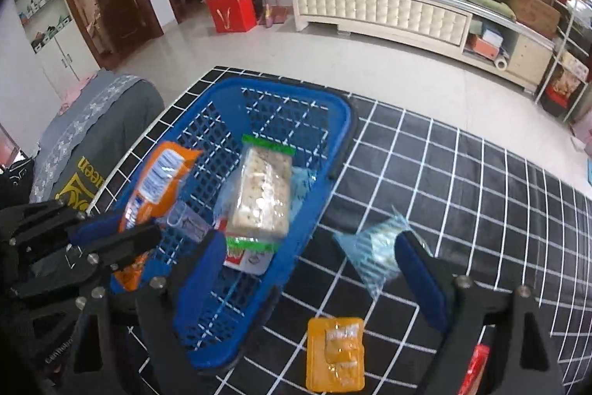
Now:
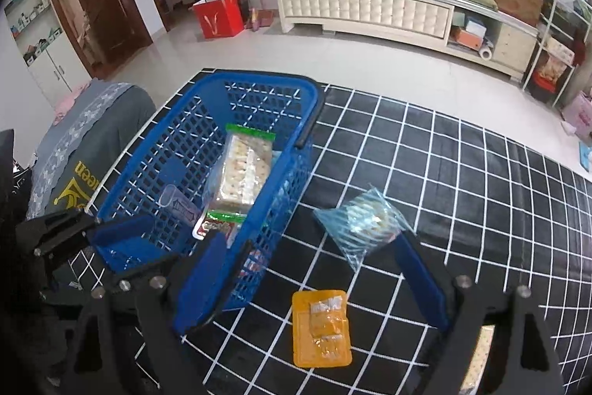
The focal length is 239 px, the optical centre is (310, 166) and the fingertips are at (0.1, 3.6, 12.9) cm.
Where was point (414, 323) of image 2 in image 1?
[427, 350]
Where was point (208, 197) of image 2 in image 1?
[221, 214]
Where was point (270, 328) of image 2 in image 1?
[283, 353]
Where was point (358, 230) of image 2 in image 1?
[381, 260]
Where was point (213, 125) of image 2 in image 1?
[226, 133]
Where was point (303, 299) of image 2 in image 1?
[319, 325]
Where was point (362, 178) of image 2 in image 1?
[384, 200]
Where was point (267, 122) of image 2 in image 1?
[286, 135]
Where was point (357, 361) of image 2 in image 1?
[369, 386]
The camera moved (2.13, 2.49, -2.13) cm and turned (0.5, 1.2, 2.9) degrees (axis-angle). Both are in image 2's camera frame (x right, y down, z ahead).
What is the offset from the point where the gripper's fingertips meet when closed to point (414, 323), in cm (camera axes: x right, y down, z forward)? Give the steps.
Match in image 1: (427, 350)
Lens distortion: too large to triangulate
Depth ≈ 20.2 cm
Right of the camera ≈ 11.4 cm
Down from the camera ≈ 17.1 cm
Offset = (right, down, depth) − fingertips = (11.4, 17.1, 20.2) − (0.1, 3.6, 12.9) = (11.3, 13.5, 7.3) cm
Between the fingers? no
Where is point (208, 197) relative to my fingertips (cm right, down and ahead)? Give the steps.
Match in image 1: (221, 214)
Lens distortion: small
With the camera's turn undone = (221, 214) rotated by (-0.5, -1.2, -2.9) degrees = (218, 221)
Shift in y = 221 − 197 = 24 px
Pixels from centre = 221 − 166 = 55 px
Depth = (focal length × move down − pixels from centre × move ahead) / shift = (239 × 2.49 − 55 × (-2.13)) / 24 = (595.11 − (-117.15)) / 24 = 712.26 / 24 = 29.7 cm
Right of the camera ≈ -13.6 cm
Down from the camera ≈ 4.1 cm
Offset = (right, down, depth) − fingertips = (-13.6, 4.1, 29.7) − (0.1, 3.6, 12.9) = (-13.7, 0.5, 16.8) cm
Between the fingers? no
